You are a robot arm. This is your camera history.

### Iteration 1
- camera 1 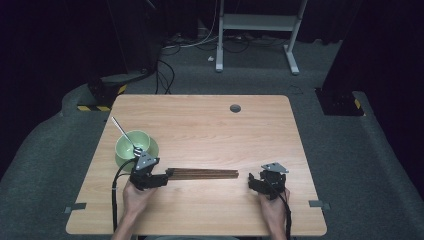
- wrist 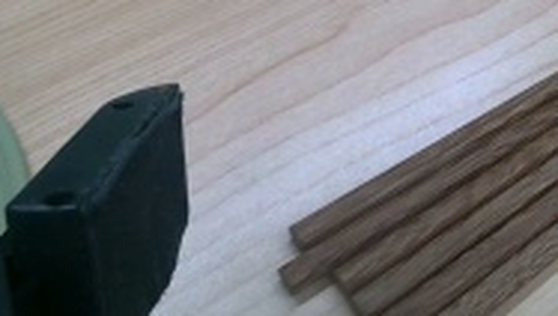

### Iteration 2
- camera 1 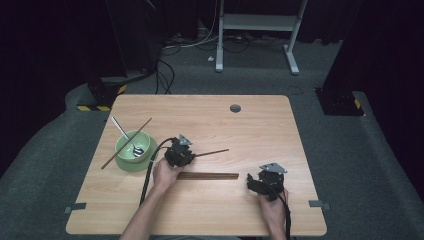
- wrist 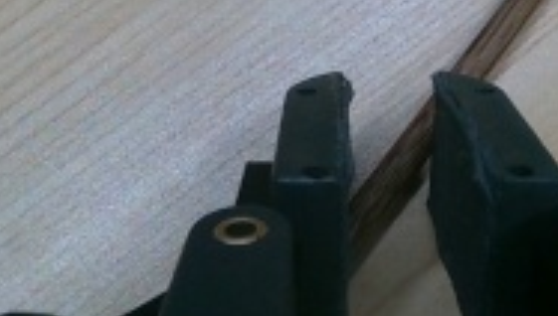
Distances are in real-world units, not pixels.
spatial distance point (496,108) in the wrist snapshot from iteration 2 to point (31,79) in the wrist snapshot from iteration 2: 85 millimeters
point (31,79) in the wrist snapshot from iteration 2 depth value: 122 millimeters
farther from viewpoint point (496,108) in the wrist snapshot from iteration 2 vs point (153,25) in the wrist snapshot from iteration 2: Point (153,25) in the wrist snapshot from iteration 2
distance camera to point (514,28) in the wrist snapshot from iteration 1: 196 millimeters
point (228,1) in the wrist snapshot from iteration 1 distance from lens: 204 millimeters
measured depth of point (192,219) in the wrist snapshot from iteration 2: 112 millimeters
